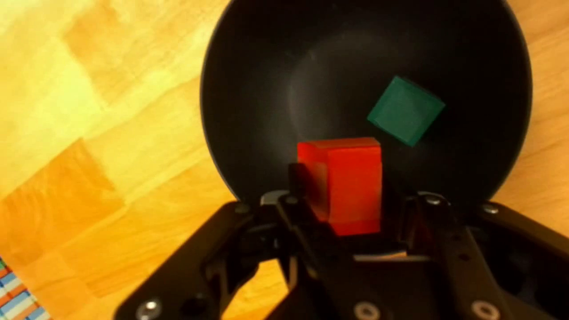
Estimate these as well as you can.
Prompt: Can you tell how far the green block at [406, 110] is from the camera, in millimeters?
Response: about 196 mm

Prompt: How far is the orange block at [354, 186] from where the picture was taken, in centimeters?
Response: about 13.9 cm

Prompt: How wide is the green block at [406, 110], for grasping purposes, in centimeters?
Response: about 3.4 cm

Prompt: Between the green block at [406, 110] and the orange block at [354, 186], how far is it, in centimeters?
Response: about 8.3 cm

